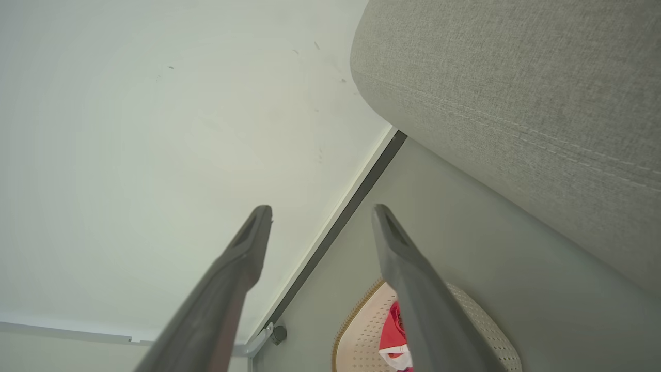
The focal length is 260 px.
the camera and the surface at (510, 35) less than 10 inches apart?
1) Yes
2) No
1
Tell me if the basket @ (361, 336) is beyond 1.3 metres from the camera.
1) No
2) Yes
1
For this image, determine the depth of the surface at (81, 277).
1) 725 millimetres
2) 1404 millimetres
1
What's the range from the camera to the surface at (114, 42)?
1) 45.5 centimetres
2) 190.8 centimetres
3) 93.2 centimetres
1
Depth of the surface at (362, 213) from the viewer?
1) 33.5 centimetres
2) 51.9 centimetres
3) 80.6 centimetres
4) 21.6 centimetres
3
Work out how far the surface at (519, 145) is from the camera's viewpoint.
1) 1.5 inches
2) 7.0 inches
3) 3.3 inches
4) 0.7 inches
2
